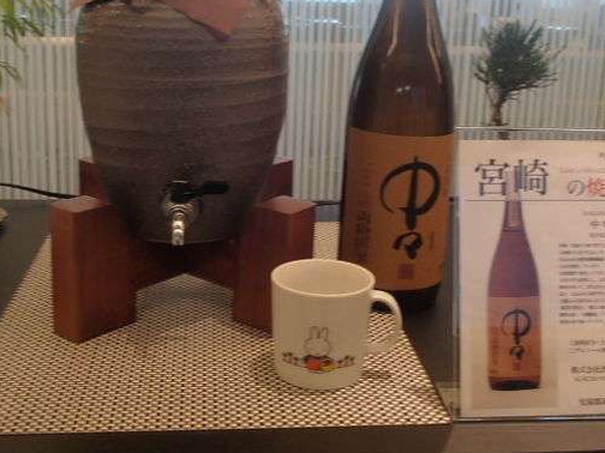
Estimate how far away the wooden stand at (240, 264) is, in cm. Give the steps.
Edges: (50, 249), (314, 249)
Real size ≈ 25.9 cm
Size in pixels = 314 − 50 = 264 px
Focal length ≈ 860 px
Distance from the camera = focal length × real size ÷ size in pixels = 860 × 25.9 ÷ 264 = 84.4 cm
